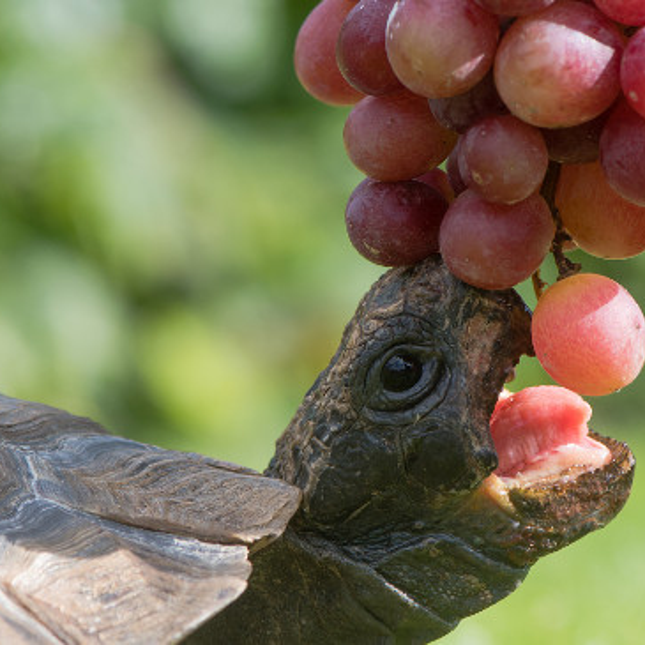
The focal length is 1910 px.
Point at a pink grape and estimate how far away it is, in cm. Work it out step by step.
Location: (589, 334)
Edge pixels: (559, 281), (621, 387)
Span in pixels = √((621 − 559)² + (387 − 281)²) = 123 px
Physical span ≈ 2.2 cm
Distance from the camera = focal length × physical span / span in pixels = 1910 × 2.2 / 123 = 34.2 cm
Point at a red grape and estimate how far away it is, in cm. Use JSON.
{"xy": [605, 214], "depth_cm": 34.4}
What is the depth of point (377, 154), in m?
0.36
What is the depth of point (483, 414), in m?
0.37
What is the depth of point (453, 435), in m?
0.36
